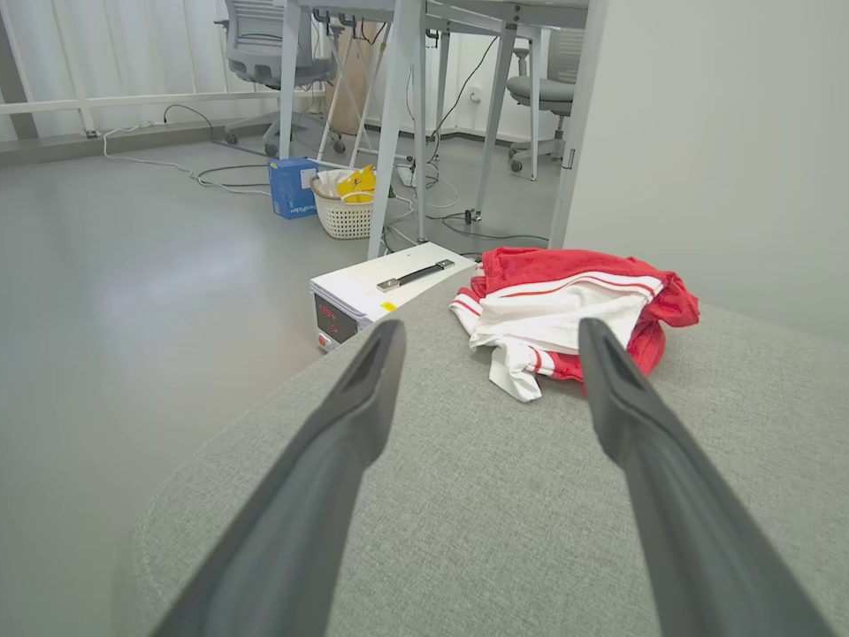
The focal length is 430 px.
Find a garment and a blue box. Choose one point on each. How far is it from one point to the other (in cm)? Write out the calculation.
Garment: pixel (539, 288), depth: about 38.1 cm
Blue box: pixel (292, 171), depth: about 157.8 cm
Gap across the image: about 87.2 cm
Depth gap = 157.8 - 38.1 = 119.7 cm
Distance = sqrt(gap across the image^2 + depth gap^2) = sqrt(87.2^2 + 119.7^2) = 148.1 cm
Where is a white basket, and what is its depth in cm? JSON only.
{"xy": [347, 218], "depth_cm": 149.5}
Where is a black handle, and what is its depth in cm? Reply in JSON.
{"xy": [728, 591], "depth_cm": 5.0}
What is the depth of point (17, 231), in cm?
150.0
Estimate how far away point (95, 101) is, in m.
2.21
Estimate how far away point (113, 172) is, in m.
2.17
